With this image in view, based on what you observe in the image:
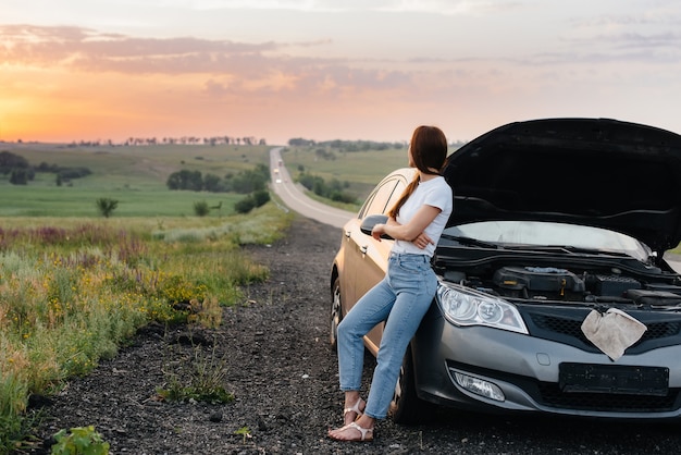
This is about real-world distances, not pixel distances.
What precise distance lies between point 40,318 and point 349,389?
421 cm

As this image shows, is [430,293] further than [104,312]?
No

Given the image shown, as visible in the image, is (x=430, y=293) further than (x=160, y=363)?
No

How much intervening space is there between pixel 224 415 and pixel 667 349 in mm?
3104

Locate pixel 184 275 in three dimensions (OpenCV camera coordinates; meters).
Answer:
(-2.26, 0.70, 12.55)

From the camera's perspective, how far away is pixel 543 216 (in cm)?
713

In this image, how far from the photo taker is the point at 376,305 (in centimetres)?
587

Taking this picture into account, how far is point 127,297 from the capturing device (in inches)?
379

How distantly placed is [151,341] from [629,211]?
187 inches

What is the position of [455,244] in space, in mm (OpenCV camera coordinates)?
(874, 128, 6590)

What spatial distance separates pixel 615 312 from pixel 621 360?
0.97 feet

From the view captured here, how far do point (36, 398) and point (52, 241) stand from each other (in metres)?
13.7

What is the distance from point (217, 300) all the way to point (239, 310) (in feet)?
1.99

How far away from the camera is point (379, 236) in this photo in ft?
19.2

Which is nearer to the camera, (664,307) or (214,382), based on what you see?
(664,307)

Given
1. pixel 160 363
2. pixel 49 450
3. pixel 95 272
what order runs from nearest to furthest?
1. pixel 49 450
2. pixel 160 363
3. pixel 95 272

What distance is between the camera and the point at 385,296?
231 inches

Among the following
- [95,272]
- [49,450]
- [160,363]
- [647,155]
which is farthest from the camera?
[95,272]

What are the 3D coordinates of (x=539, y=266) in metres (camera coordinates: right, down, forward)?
(1.48, 0.29, 6.46)

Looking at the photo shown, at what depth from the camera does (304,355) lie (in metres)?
8.65

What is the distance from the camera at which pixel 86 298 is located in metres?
9.25

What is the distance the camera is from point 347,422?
5.82 meters

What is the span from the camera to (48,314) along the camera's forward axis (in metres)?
8.73
